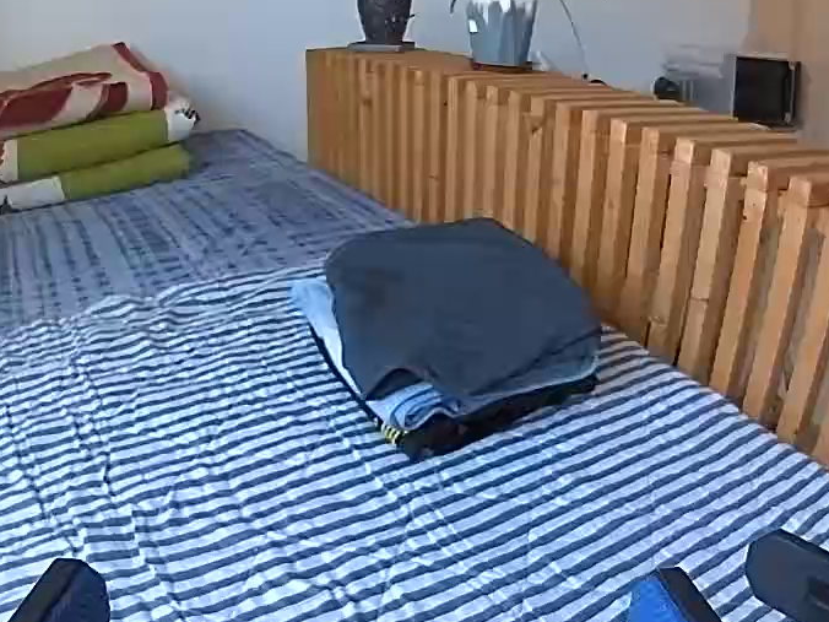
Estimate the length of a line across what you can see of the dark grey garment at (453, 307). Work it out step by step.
Real size ≈ 24.9 cm
Endpoints: (339, 332), (574, 282)
Size in pixels = √((574 − 339)² + (332 − 282)²) = 240 px
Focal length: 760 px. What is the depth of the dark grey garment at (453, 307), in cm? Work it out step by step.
Depth = focal length × real size ÷ size in pixels = 760 × 24.9 ÷ 240 = 78.8 cm
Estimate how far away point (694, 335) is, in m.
0.817
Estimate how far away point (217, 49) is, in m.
1.943
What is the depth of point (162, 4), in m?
1.820
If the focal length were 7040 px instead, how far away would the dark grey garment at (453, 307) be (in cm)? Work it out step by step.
Depth = focal length × real size ÷ size in pixels = 7040 × 24.9 ÷ 240 = 730.4 cm
